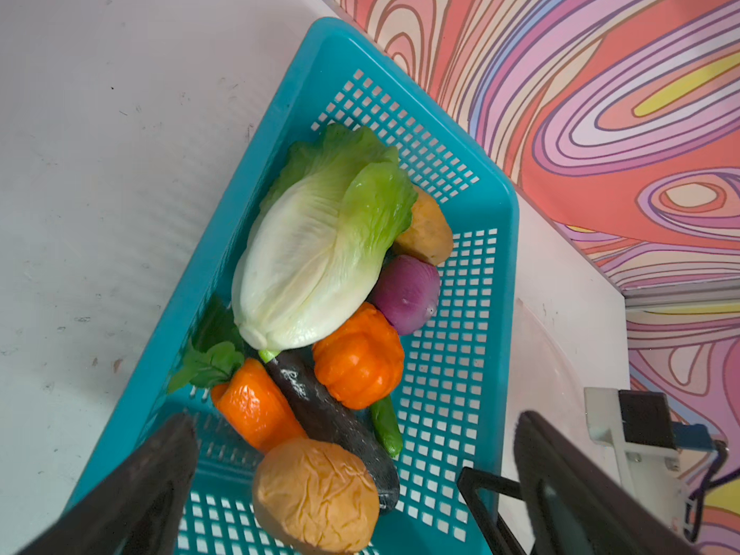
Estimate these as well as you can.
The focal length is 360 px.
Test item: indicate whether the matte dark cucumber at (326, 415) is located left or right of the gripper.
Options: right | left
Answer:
left
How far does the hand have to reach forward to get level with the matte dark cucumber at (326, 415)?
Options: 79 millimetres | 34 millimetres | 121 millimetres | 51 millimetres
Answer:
121 millimetres
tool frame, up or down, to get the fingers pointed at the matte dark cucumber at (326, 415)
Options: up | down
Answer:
down
